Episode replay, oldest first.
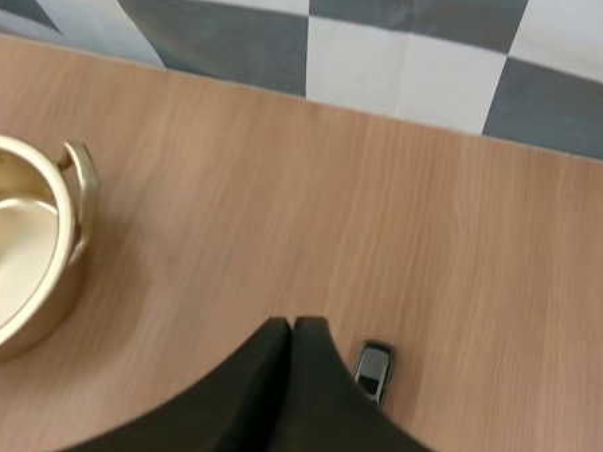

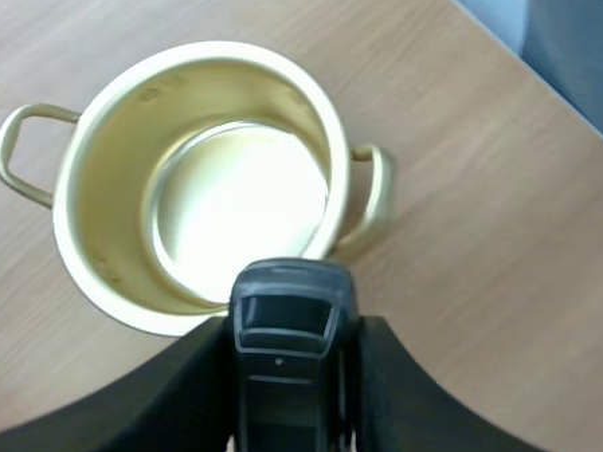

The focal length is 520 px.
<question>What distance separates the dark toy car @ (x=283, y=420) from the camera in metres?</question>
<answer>0.11</answer>
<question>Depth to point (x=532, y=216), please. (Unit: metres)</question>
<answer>0.31</answer>
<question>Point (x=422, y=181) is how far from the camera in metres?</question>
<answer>0.33</answer>
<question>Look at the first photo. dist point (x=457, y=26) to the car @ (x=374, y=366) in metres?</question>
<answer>0.25</answer>
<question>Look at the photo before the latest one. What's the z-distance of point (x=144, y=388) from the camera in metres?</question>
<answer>0.38</answer>
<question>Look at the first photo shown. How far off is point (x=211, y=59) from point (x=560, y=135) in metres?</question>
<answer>0.31</answer>
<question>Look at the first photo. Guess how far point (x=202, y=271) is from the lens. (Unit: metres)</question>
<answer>0.41</answer>
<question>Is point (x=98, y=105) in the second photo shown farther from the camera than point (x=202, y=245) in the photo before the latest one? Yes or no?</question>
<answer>no</answer>
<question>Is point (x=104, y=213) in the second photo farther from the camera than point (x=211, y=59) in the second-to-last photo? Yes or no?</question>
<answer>no</answer>
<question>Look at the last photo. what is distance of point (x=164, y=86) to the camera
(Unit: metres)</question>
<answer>0.32</answer>
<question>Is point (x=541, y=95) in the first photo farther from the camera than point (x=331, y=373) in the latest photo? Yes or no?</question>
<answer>yes</answer>
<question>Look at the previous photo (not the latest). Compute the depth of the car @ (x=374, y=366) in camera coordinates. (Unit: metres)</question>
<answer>0.35</answer>
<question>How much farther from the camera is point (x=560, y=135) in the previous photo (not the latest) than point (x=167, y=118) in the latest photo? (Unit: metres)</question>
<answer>0.07</answer>
